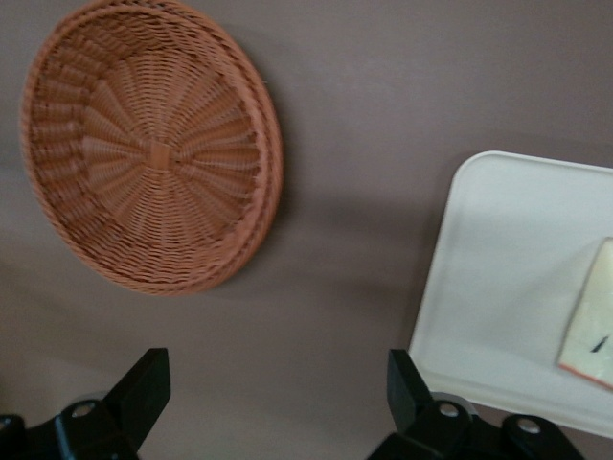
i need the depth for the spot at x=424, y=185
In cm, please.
Approx. 37.2 cm
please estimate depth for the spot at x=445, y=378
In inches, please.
Approx. 16.3 in
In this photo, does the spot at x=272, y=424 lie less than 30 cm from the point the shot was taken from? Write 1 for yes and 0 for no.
0
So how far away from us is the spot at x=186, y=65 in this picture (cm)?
Approx. 38.1 cm
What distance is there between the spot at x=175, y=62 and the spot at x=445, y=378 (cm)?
Approx. 44.8 cm
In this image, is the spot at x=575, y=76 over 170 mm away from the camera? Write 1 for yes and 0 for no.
1
